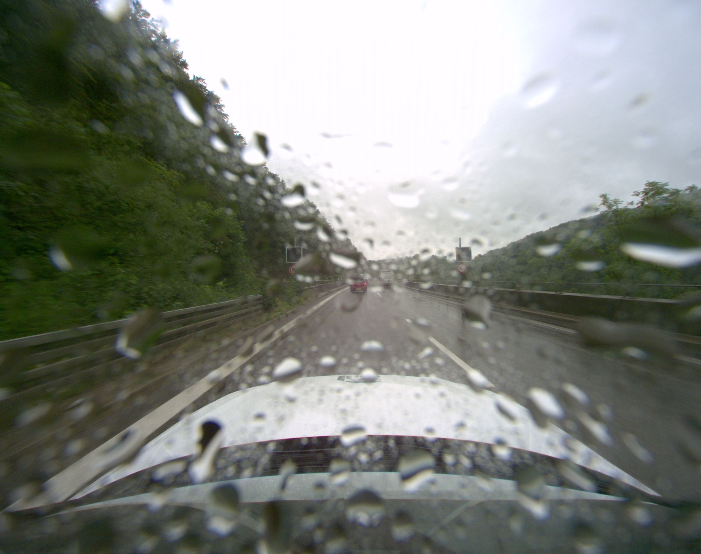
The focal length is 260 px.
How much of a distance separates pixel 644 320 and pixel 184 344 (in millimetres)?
11048

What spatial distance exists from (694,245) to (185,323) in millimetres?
20469

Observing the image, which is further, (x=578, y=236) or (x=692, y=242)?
(x=578, y=236)

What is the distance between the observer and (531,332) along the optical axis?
7.10 m

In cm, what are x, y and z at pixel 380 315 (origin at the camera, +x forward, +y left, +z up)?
(1070, -101, -159)

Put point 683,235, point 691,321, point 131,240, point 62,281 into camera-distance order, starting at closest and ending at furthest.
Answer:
point 62,281 → point 691,321 → point 131,240 → point 683,235

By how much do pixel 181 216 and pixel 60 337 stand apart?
25.0 ft

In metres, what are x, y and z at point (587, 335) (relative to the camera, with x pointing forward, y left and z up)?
(6.63, -5.87, -1.49)

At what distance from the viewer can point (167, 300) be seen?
7.55m

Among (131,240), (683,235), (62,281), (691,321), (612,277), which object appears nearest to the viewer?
(62,281)

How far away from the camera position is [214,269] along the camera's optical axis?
521 inches

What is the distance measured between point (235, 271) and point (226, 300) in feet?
22.9

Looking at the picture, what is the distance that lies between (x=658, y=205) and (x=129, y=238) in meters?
21.3

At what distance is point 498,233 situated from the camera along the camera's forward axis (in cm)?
1819

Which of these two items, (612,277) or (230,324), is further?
(612,277)

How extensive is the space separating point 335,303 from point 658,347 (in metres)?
18.7

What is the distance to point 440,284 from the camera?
1967cm

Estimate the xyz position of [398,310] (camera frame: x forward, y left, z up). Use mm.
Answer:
(12127, -1994, -1611)

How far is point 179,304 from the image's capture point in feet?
24.6

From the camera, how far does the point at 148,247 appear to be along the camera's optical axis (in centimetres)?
802

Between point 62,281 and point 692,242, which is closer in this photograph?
point 62,281

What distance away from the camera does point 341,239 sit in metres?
18.1

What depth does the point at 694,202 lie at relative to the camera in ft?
39.3
